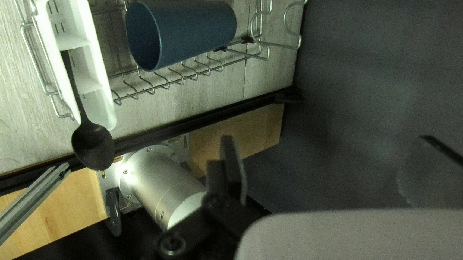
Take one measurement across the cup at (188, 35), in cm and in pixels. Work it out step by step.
True span: about 15.8 cm
Edges: (126, 35), (234, 35)
Apparent span = 234 - 126 = 108 px
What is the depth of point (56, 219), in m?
0.493
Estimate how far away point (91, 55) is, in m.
0.327
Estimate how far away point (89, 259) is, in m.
0.783
